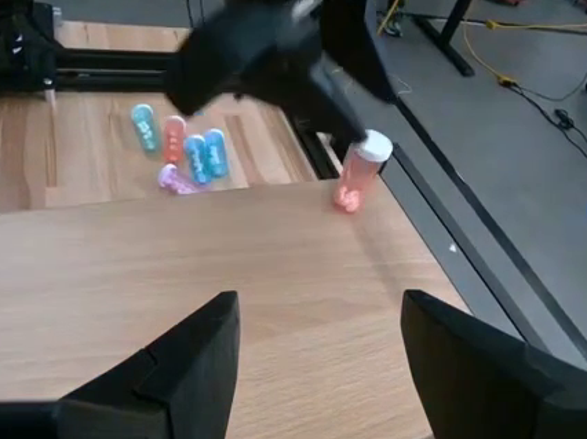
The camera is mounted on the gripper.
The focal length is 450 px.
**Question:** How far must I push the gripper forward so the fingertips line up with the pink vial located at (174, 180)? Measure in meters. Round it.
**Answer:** 0.39m

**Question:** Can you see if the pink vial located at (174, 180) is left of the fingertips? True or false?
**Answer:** true

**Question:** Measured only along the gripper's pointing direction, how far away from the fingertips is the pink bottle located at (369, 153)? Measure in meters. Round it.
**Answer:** 0.20m

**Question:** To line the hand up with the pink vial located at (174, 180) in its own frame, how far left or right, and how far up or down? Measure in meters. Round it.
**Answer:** left 0.14m / down 0.07m

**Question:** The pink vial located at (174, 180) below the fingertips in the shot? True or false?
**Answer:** false

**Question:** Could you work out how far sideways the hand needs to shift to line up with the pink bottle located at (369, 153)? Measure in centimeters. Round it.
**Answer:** right 4cm

